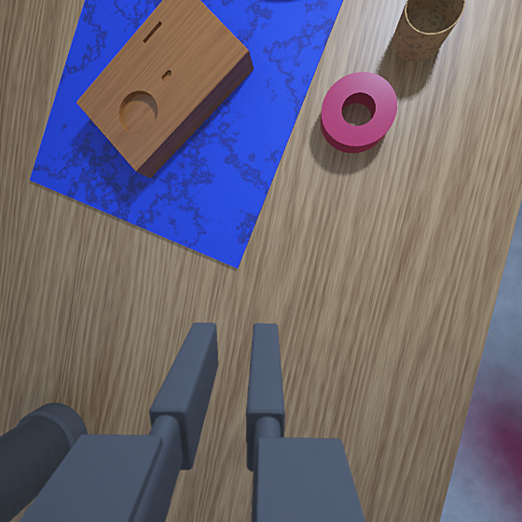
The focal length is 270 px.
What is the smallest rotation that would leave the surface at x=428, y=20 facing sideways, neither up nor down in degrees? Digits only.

90

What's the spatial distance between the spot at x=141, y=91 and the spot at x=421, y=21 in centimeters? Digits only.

29.1

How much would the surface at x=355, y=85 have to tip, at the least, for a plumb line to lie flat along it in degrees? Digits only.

90

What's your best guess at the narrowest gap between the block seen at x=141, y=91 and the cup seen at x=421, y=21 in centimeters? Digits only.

14.2

